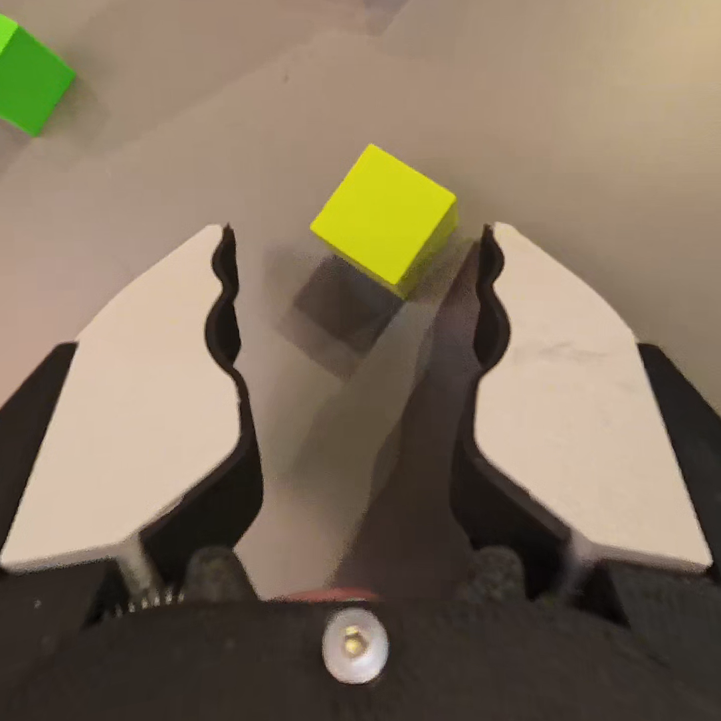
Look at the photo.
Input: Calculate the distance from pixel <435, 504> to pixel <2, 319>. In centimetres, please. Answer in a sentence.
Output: Measured in 3D, the distance from pixel <435, 504> to pixel <2, 319> is 14.1 centimetres.
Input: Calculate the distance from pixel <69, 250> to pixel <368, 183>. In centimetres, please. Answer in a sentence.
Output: Measured in 3D, the distance from pixel <69, 250> to pixel <368, 183> is 10.2 centimetres.
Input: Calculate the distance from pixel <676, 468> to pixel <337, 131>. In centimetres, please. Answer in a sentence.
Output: Measured in 3D, the distance from pixel <676, 468> to pixel <337, 131> is 12.1 centimetres.
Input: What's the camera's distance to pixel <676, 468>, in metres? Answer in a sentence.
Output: Looking through the camera, pixel <676, 468> is about 0.073 metres away.
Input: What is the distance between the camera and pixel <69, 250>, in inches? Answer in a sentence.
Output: The camera is separated from pixel <69, 250> by 6.4 inches.
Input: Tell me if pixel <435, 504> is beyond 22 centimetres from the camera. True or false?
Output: false
